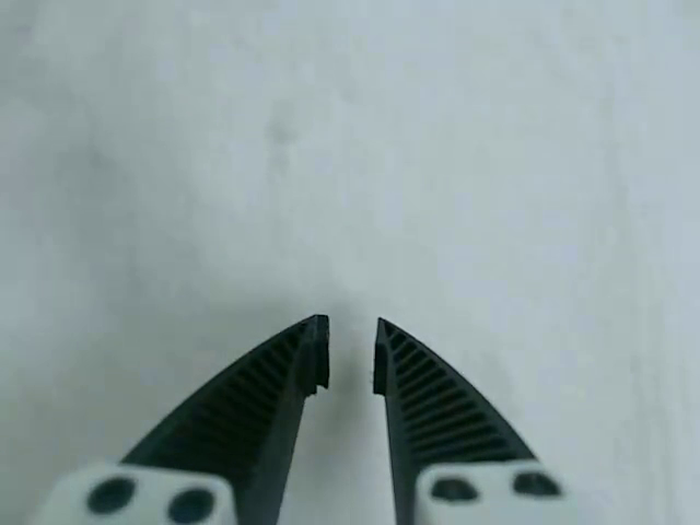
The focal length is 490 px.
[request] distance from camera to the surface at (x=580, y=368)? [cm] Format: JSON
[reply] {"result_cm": 13.6}
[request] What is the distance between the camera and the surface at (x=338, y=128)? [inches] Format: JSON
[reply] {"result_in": 5.8}
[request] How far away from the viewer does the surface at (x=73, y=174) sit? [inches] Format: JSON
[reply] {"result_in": 5.9}
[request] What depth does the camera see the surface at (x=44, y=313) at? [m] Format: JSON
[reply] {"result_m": 0.144}
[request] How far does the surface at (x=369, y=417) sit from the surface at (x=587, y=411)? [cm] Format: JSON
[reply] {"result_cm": 5.9}
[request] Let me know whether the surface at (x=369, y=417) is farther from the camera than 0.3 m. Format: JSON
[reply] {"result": false}
